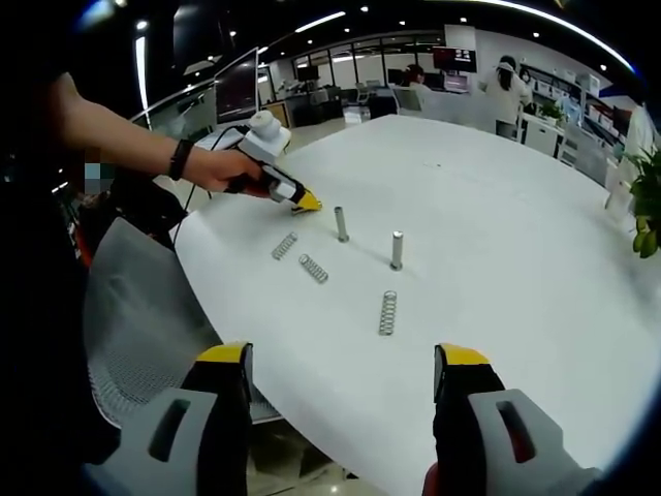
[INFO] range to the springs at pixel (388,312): 24.0 cm.
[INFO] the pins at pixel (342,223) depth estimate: 31.3 cm.
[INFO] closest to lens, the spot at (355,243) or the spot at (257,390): The spot at (257,390).
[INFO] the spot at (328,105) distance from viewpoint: 435.3 cm.
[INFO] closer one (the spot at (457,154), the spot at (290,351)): The spot at (290,351).
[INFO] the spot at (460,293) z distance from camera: 23.9 cm.
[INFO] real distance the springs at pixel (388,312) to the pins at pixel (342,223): 14.2 cm.
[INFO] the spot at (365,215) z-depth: 37.7 cm.
